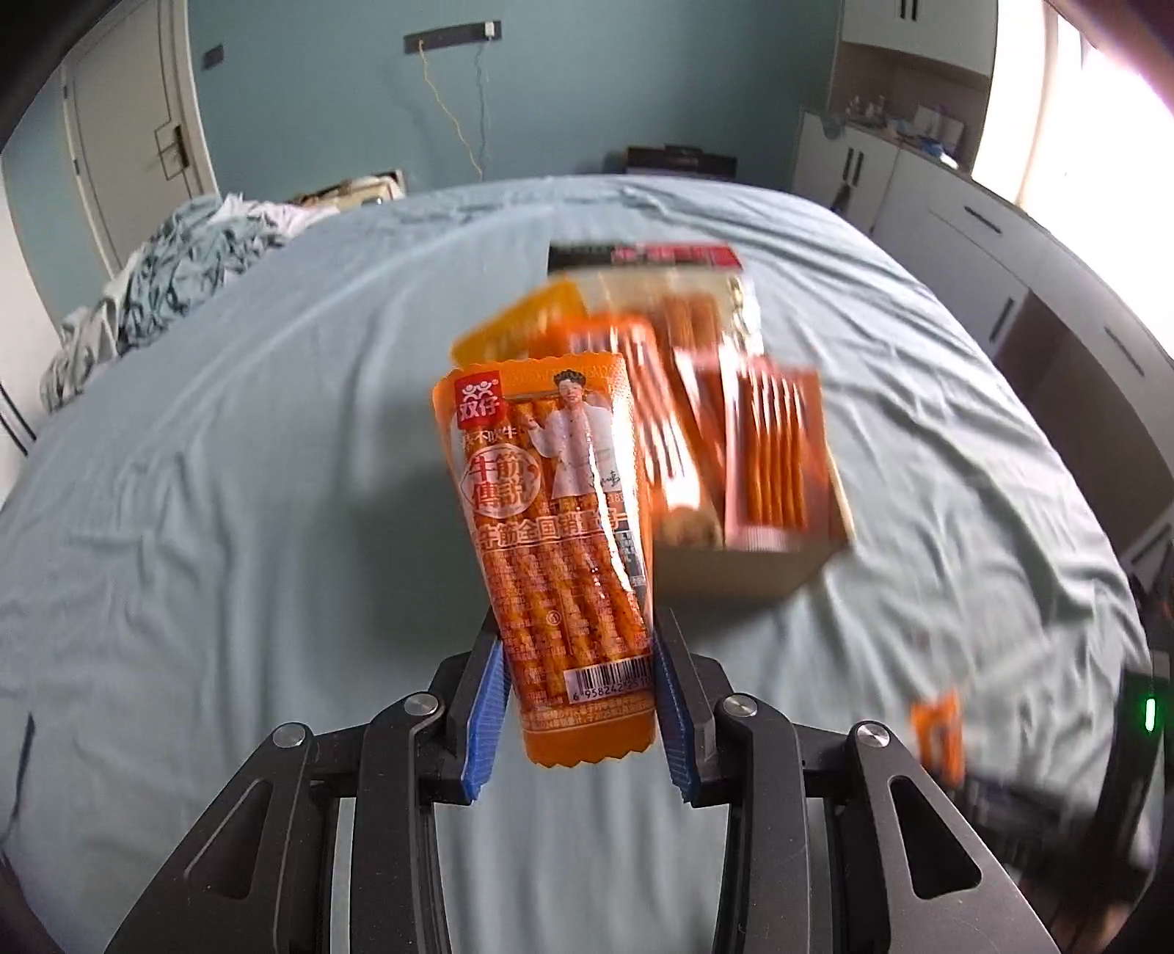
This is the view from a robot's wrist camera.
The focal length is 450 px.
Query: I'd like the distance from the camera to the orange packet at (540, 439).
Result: 105 mm
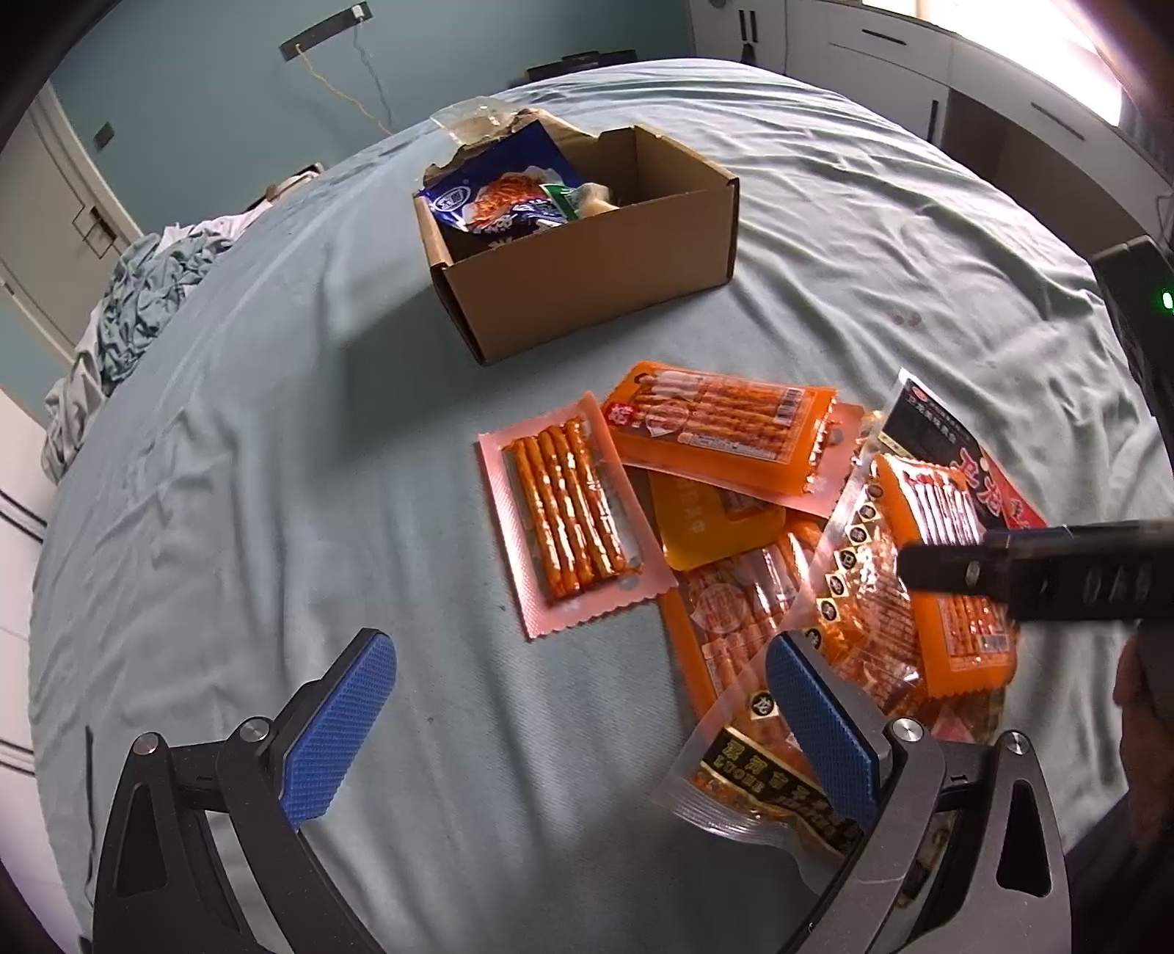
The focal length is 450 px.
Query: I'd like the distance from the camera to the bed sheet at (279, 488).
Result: 249 mm
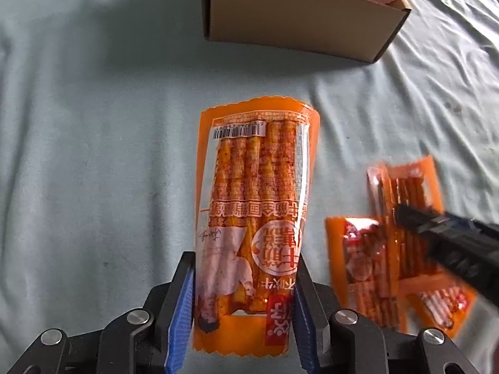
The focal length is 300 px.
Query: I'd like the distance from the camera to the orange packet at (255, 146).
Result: 113 mm
